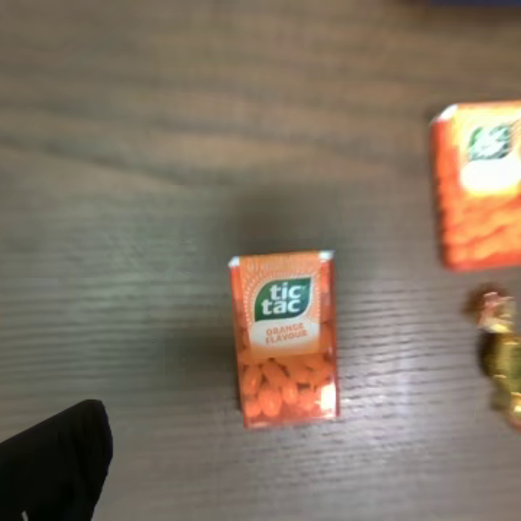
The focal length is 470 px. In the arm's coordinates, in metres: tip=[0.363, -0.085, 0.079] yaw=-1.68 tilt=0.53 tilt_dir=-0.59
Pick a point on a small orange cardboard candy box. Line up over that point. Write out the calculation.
Small orange cardboard candy box: pixel (282, 282)
Going straight down, the gripper lands at: (284, 358)
Gap right in the image ≈ -0.001 m
Gap up in the image ≈ 0.028 m
Image right, in the arm's axes = (cos(yaw), sin(yaw)) = (cos(-1.68), sin(-1.68)) = (-0.109, -0.994)
Image up, in the arm's axes = (-sin(yaw), cos(yaw)) = (0.994, -0.109)
Move = gap right × image right + gap up × image up = -0.001 × (-0.109, -0.994) + 0.028 × (0.994, -0.109) = (0.028, -0.002) m
Target = tip + move = (0.363, -0.085) + (0.028, -0.002) = (0.391, -0.087) m
Distance to move = √(0.028² + (-0.002)²) = 0.028 m
Already lined up (within 0.02 m)? 0.028 ≥ 0.02, so no
